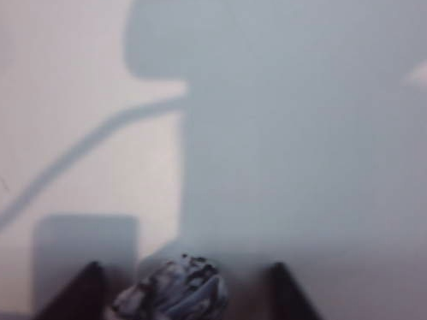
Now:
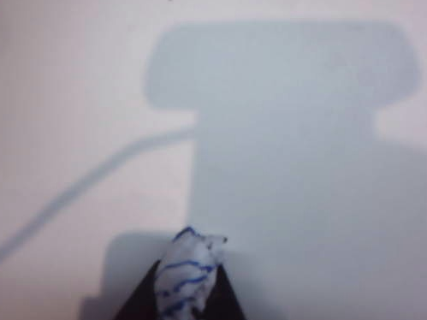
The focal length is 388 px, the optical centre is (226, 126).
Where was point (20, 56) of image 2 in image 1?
out of view
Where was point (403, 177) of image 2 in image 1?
out of view
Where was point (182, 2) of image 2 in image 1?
out of view
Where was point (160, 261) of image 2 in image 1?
on the gripper
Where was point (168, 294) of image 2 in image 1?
on the gripper
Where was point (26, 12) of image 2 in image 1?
out of view
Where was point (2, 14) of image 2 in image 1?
out of view
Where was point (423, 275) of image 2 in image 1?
out of view
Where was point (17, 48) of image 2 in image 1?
out of view
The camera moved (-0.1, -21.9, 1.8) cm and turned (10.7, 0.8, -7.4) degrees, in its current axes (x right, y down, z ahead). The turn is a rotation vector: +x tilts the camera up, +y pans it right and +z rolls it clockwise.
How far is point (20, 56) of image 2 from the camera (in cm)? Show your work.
Match in image 1: out of view, so can't triangulate
Depth ~ 12.9 cm
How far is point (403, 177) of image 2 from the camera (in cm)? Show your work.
Match in image 1: out of view, so can't triangulate
Depth ~ 11.7 cm
